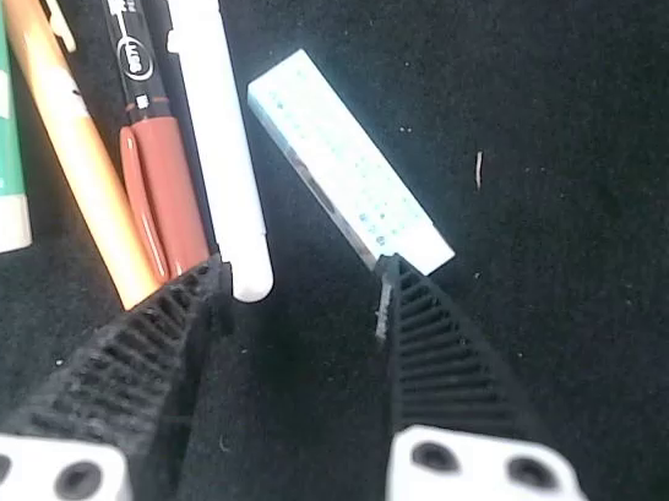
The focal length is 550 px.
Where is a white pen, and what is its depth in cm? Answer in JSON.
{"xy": [206, 96], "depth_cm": 14.2}
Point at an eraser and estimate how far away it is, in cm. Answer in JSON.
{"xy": [349, 163], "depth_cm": 14.3}
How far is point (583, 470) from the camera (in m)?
0.15
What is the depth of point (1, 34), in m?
0.14
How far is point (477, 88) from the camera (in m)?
0.16
